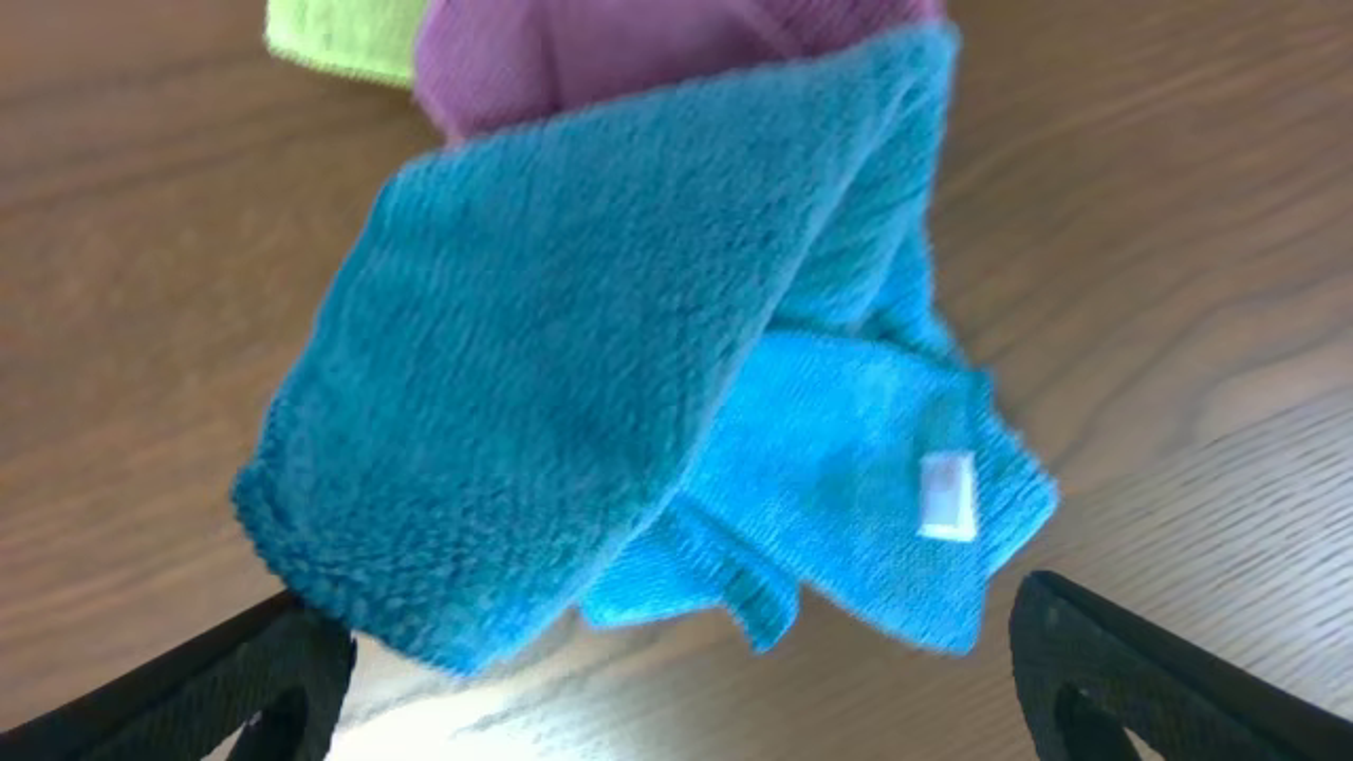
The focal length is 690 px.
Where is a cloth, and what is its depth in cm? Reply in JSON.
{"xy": [529, 60], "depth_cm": 17.4}
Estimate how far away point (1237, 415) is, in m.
0.239
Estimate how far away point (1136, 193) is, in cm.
23.2
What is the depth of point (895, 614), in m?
0.196
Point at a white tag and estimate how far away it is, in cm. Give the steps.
Location: (946, 466)
Opposite edges: (947, 453), (947, 540)
Size in pixels = 540 - 453 = 87 px
True size: about 2.5 cm
Distance = focal length * true size / size in pixels = 690 * 2.5 / 87 = 19.8 cm
